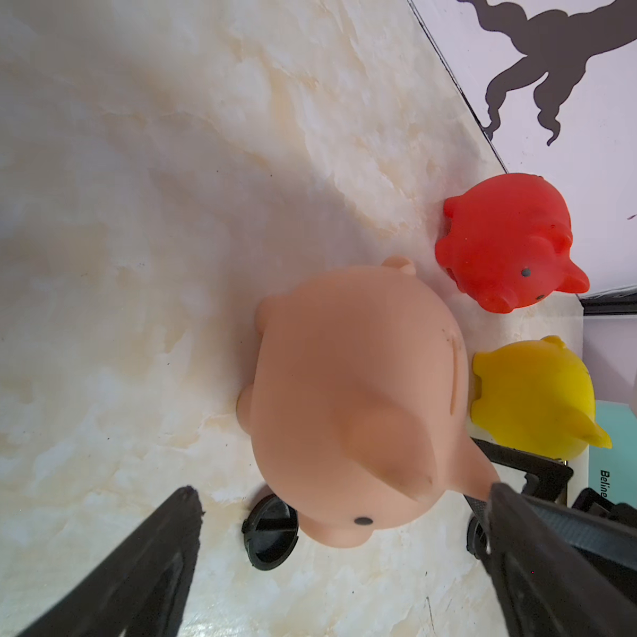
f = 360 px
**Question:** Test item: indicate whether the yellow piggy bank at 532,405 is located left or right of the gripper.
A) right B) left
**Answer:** A

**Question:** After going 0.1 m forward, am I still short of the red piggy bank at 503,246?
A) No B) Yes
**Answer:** B

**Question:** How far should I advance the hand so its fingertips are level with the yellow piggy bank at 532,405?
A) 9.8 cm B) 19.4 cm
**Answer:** B

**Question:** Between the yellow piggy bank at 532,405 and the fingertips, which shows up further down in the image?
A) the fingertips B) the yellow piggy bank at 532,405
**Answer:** A

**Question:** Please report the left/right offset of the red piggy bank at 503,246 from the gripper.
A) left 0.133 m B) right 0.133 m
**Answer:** B

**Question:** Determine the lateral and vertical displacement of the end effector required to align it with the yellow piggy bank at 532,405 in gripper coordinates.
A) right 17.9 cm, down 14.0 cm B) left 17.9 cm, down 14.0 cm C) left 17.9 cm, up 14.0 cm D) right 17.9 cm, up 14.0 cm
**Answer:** A

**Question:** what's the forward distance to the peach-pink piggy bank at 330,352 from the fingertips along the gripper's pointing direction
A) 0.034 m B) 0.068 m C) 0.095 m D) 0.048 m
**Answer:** D

